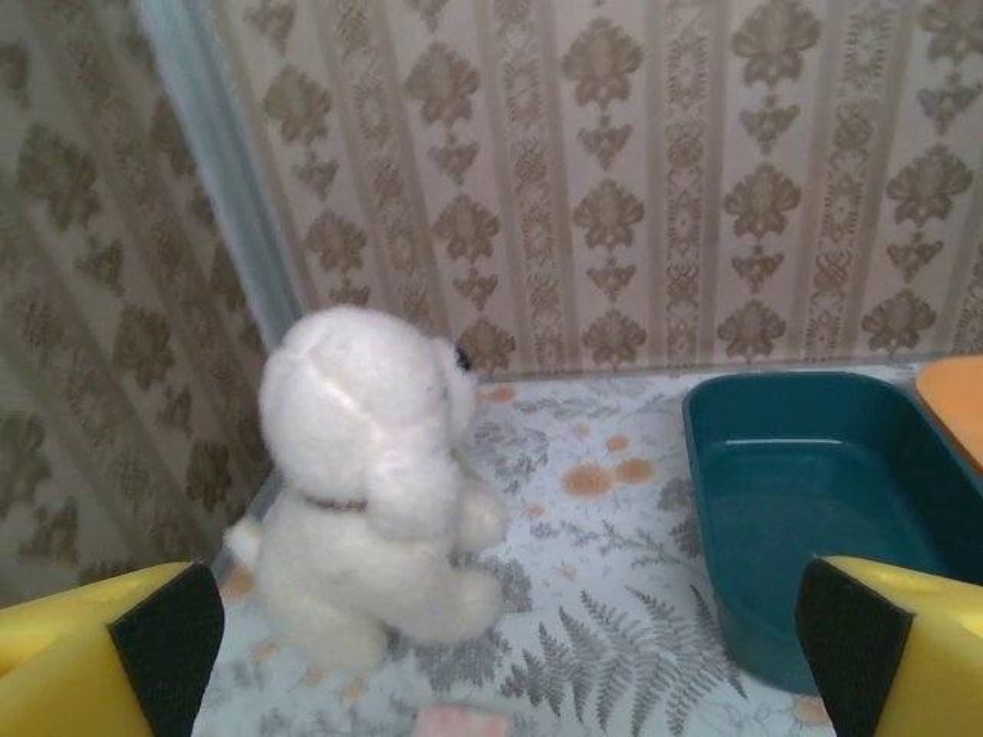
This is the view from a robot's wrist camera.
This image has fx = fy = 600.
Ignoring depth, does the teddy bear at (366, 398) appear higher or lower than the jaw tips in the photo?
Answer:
Higher
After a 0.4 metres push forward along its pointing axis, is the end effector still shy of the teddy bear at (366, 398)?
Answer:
No
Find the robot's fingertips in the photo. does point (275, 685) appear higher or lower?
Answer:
Lower
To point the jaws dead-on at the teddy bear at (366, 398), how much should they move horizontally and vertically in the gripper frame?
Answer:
Left by 0.067 metres, down by 0.071 metres
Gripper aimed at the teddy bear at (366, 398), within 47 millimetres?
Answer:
No
